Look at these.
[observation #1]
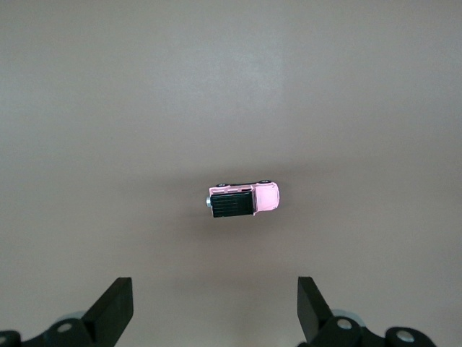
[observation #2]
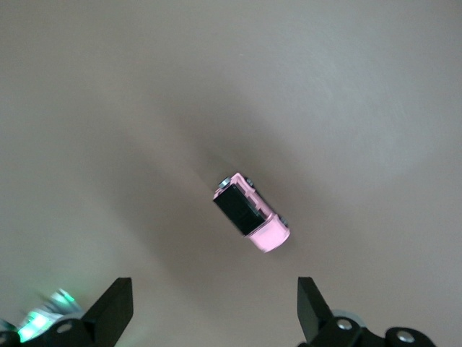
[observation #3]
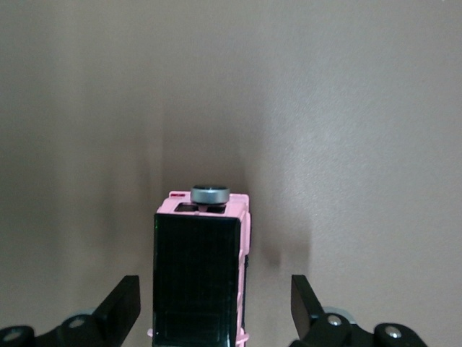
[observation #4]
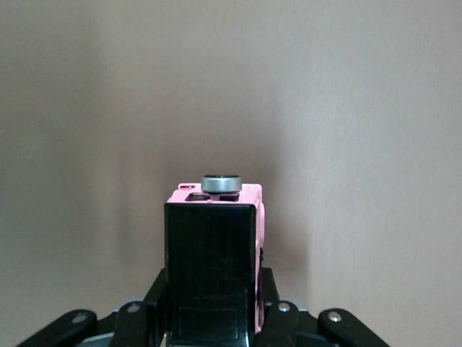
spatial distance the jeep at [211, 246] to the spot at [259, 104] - 9.0 centimeters
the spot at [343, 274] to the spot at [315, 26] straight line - 14.4 centimeters
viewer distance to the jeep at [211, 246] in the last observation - 11.2 centimeters
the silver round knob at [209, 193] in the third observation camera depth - 13.8 centimeters
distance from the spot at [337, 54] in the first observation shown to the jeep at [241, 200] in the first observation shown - 29.3 centimeters
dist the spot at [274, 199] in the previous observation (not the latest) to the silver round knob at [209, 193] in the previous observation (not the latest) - 5.0 centimeters
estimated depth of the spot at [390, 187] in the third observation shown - 16.7 centimeters
